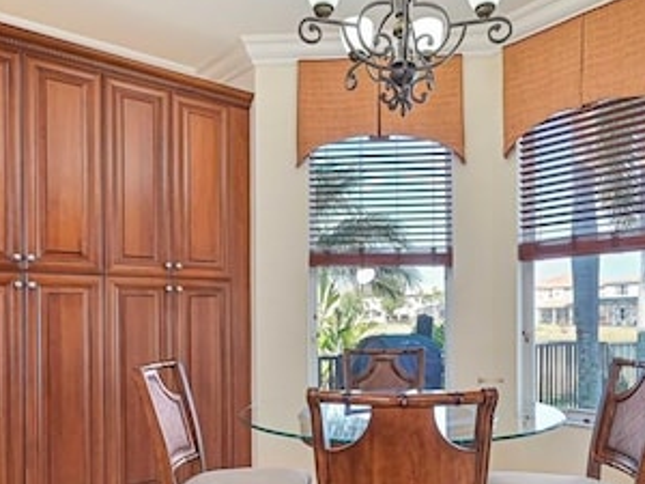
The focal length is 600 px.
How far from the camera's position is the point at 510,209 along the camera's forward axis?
10.8 feet

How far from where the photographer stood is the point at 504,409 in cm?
287

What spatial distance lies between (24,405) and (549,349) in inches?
104

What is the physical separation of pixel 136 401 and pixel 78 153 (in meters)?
1.26

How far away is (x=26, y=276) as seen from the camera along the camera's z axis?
2829mm

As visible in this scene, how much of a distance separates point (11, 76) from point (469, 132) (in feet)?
7.52

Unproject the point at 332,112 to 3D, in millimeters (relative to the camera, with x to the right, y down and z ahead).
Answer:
(58, -701, 3513)

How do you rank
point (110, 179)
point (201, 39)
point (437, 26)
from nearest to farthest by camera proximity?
point (437, 26), point (110, 179), point (201, 39)

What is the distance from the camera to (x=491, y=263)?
3.29m

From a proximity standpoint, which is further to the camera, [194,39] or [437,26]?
[194,39]

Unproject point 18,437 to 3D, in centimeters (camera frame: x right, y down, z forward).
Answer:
(-140, 91, 269)

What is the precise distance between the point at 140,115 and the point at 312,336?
1512 millimetres

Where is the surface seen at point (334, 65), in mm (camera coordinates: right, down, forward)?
(71, -964, 3549)

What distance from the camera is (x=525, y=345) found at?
3.21 metres

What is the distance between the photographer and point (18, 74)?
9.60 ft

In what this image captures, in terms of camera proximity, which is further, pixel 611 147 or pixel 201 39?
pixel 201 39

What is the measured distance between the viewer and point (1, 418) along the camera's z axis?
267cm

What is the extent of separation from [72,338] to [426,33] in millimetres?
2114

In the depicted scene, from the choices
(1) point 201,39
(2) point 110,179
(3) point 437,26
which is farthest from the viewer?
(1) point 201,39

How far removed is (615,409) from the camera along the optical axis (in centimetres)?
219

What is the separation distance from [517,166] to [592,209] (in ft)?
1.59

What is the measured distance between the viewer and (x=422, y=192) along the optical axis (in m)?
3.47

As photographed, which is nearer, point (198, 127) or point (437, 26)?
point (437, 26)
